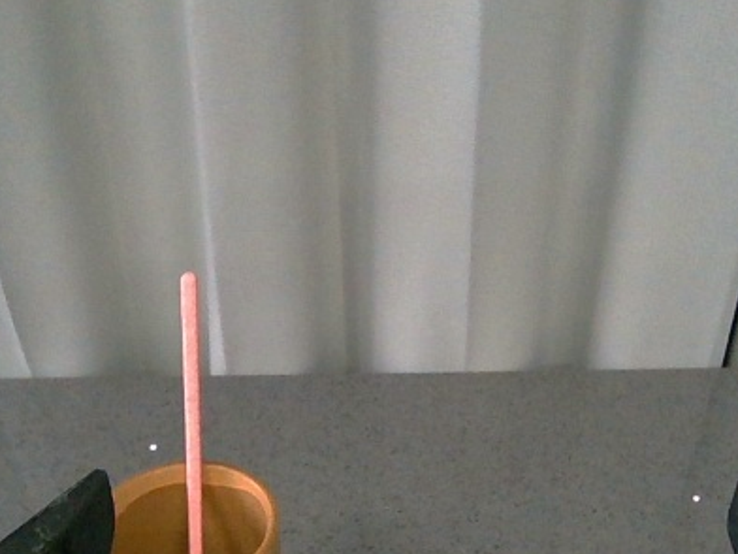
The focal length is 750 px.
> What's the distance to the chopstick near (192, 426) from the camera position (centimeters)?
32.9 centimeters.
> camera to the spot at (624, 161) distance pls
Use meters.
0.584 meters.
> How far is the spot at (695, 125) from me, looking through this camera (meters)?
0.563 meters.
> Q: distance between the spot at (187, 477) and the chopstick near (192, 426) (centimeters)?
2.5 centimeters.
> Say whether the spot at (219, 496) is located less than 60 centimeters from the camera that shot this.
Yes.
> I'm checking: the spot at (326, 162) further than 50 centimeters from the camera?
Yes.
